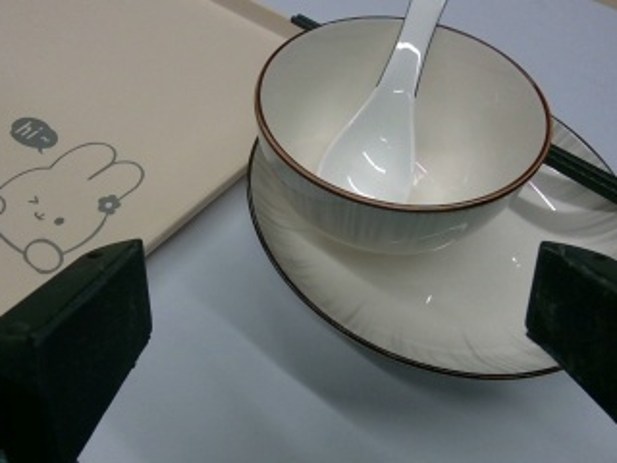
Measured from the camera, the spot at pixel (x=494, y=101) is 18.8 cm away.
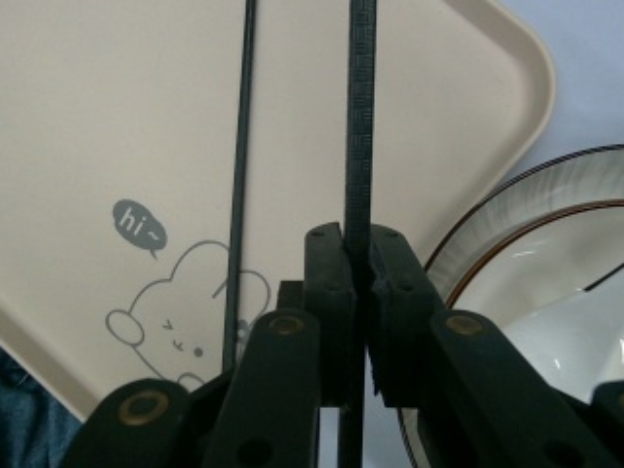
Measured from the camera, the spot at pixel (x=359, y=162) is 8.6 cm away.
